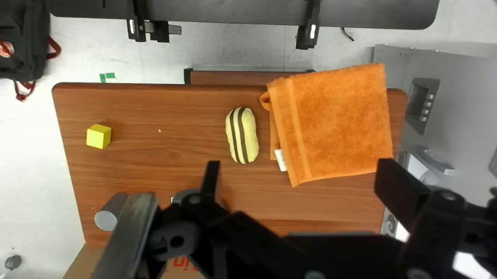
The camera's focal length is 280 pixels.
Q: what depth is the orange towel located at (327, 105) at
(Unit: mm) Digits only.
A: 431
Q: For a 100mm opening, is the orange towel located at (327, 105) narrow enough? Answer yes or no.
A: No.
